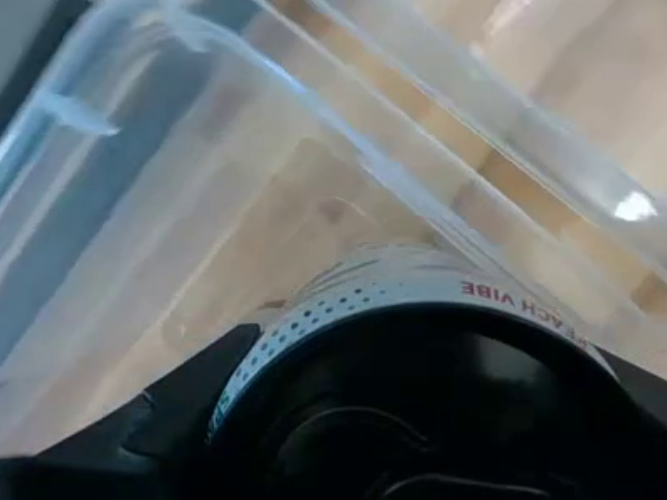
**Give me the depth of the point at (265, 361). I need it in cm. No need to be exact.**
about 8 centimeters

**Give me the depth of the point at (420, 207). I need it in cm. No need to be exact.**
about 27 centimeters

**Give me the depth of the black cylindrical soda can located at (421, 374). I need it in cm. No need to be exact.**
about 8 centimeters

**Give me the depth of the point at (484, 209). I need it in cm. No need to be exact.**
about 26 centimeters

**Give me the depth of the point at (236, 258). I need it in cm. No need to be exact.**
about 29 centimeters

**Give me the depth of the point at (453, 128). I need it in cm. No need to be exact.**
about 26 centimeters

